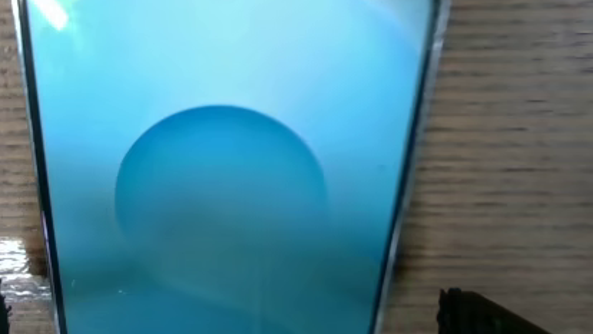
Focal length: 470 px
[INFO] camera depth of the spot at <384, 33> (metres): 0.08
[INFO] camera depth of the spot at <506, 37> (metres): 0.09
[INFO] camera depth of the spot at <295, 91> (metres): 0.08
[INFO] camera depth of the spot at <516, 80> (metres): 0.10
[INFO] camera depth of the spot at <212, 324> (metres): 0.10
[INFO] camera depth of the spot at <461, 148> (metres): 0.10
